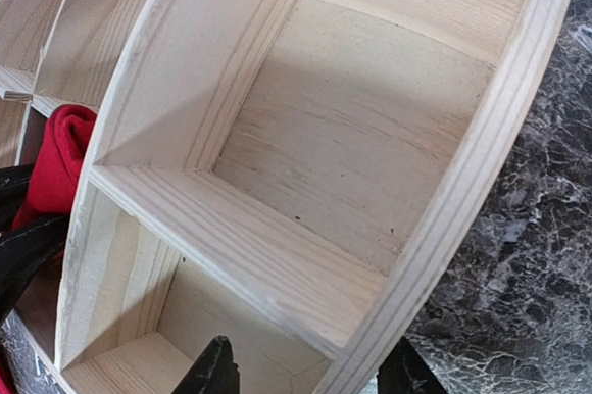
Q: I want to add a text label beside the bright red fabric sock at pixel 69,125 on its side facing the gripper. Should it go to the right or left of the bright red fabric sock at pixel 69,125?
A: Right
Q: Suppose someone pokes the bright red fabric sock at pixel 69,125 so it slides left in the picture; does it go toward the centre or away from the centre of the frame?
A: Away from the centre
